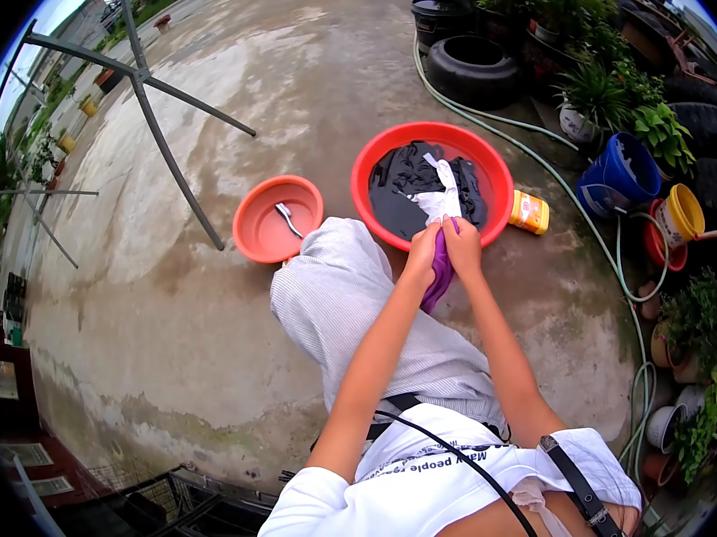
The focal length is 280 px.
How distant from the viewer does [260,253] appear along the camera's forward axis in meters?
0.99

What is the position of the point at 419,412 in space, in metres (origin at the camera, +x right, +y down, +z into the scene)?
(0.093, 0.225, 0.379)

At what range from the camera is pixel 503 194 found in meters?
0.86

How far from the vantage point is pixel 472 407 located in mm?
393

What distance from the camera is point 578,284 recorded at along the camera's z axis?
0.87 meters

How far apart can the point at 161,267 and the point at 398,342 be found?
1364mm

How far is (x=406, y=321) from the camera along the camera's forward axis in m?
0.39

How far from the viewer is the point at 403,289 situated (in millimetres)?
401

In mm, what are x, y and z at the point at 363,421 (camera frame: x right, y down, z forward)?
(5, 203, 326)

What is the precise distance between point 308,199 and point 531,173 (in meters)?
1.01

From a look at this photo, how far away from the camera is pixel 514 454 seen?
0.19 meters

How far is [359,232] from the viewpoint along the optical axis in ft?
1.88

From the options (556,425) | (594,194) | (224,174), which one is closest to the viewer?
(556,425)

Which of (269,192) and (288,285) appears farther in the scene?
(269,192)

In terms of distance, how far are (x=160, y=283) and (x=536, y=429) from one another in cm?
153.1

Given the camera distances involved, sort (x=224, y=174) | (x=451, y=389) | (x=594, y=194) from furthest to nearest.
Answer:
1. (x=224, y=174)
2. (x=594, y=194)
3. (x=451, y=389)

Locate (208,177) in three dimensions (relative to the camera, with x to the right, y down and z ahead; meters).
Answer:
(-0.826, -0.493, 1.288)

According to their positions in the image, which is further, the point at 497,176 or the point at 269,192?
the point at 269,192

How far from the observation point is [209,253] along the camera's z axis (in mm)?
1135

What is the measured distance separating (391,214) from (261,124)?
3.387 ft

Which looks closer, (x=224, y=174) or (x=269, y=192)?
(x=269, y=192)

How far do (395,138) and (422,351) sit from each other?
0.87 m

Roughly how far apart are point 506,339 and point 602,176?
990mm
